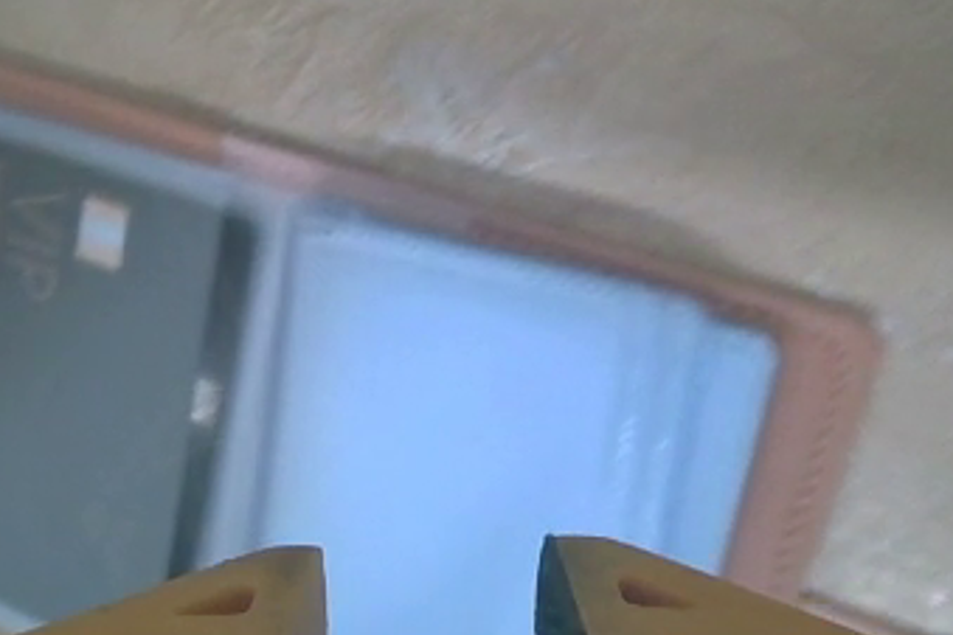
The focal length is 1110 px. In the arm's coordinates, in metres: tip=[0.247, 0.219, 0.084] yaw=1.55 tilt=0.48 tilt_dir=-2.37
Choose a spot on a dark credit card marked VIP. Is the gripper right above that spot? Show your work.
Dark credit card marked VIP: pixel (74, 369)
Where the gripper would land: (605, 378)
Error right in the picture ~ -0.094 m
Error up in the picture ~ -0.010 m
Picture right, in the arm's axes = (cos(yaw), sin(yaw)) = (cos(1.55), sin(1.55)) = (0.021, 1.000)
Picture up, in the arm's axes = (-sin(yaw), cos(yaw)) = (-1.000, 0.021)
Move = error right * picture right + error up * picture up = -0.094 * (0.021, 1.000) + (-0.010) * (-1.000, 0.021) = (0.008, -0.094) m
New position = tip + move = (0.247, 0.219) + (0.008, -0.094) = (0.255, 0.125) m
Length of the move = sqrt(0.008**2 + (-0.094)**2) = 0.094 m
Lined up (within 0.02 m)? 0.094 >= 0.02, so no
